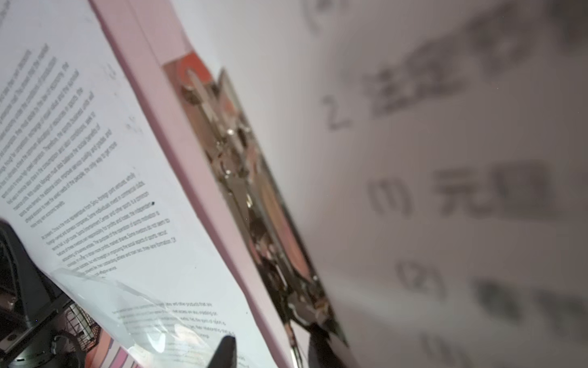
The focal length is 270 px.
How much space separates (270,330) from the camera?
0.13 metres

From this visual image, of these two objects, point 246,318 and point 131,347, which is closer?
point 246,318

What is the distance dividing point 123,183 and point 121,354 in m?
0.67

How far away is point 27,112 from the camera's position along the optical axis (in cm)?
11.4

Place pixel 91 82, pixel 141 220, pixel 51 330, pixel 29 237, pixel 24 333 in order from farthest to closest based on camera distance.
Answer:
pixel 51 330 → pixel 24 333 → pixel 29 237 → pixel 141 220 → pixel 91 82

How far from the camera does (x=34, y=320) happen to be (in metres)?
0.21

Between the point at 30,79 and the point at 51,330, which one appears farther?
the point at 51,330

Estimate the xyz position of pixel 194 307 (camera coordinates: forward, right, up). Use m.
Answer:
(0.145, -0.056, -0.065)

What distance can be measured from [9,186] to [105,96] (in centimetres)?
13.2

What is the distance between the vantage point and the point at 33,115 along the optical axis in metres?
0.11

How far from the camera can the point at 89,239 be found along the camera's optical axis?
0.15m

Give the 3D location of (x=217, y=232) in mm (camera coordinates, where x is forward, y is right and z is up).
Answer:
(108, -32, -18)

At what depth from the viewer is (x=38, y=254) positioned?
0.20 metres

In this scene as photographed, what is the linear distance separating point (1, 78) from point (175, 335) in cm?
16.0

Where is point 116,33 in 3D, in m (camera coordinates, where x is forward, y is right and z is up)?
(0.078, -0.053, 0.042)

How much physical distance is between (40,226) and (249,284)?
0.526 feet

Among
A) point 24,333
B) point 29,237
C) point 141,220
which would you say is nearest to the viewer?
point 141,220

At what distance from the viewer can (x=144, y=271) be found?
146mm

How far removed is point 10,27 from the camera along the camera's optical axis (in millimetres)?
94

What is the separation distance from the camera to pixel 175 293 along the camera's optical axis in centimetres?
14.5

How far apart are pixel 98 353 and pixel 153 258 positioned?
0.64 m

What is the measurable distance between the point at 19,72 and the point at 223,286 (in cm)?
12.1
